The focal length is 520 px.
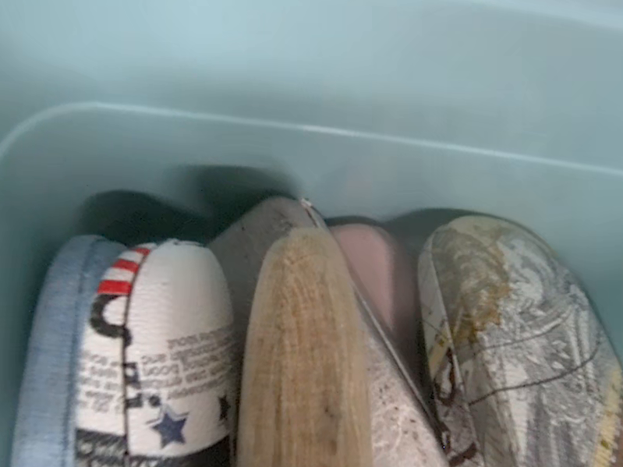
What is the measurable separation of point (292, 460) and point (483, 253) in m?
0.100

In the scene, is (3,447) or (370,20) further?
(3,447)

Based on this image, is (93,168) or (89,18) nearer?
(89,18)

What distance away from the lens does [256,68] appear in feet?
0.370

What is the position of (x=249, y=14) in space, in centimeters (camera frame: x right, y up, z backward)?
(-1.1, 3.6, -9.7)

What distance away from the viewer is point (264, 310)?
4.61 inches

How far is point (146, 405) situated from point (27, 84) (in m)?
0.068

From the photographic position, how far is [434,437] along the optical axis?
15.8 cm

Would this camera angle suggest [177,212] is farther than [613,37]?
Yes

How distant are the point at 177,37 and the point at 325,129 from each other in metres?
0.046

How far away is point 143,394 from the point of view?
0.108m

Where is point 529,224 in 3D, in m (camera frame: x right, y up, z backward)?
(0.076, 0.002, -0.192)

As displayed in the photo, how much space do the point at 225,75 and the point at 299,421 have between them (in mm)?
70

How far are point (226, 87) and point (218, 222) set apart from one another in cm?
8.2

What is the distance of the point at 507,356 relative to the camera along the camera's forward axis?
0.498ft

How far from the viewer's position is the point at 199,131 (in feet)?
0.450

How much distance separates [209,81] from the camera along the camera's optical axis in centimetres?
11.7

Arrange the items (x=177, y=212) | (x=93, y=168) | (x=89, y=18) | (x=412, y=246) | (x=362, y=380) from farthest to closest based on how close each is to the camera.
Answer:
(x=412, y=246)
(x=177, y=212)
(x=93, y=168)
(x=362, y=380)
(x=89, y=18)

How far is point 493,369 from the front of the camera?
0.490ft

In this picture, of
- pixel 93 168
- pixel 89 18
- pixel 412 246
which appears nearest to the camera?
pixel 89 18

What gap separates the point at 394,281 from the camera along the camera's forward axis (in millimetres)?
197

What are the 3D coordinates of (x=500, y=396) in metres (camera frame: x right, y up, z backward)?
(0.052, -0.042, -0.145)

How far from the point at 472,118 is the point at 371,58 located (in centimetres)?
3.4
